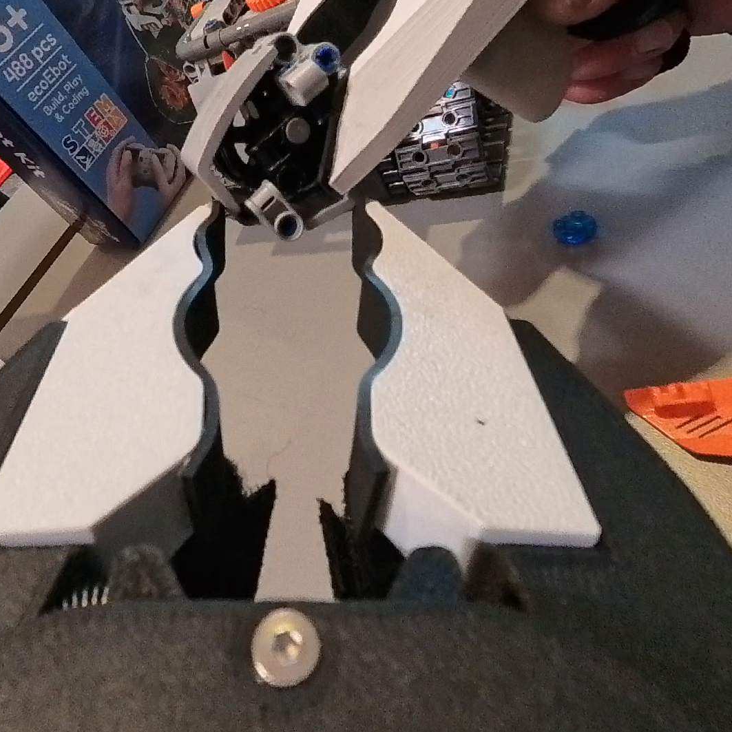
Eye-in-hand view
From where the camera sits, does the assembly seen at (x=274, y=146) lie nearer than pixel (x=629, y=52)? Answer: Yes
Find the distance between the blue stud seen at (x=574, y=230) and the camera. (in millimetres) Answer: Estimated at 227 millimetres.
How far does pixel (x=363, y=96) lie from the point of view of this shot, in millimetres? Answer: Somewhere near 118 millimetres.
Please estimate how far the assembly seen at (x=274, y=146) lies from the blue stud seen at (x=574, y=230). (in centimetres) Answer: About 14.8 centimetres, straight-line.
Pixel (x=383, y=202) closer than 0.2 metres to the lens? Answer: No
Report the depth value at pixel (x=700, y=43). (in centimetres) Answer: It's about 25.9 centimetres away.
